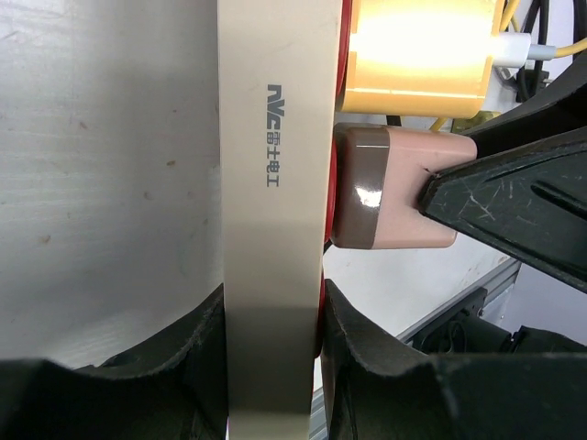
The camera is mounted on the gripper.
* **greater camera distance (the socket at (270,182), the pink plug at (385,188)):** The pink plug.
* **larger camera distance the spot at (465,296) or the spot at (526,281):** The spot at (526,281).
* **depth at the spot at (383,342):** 3.3 inches.
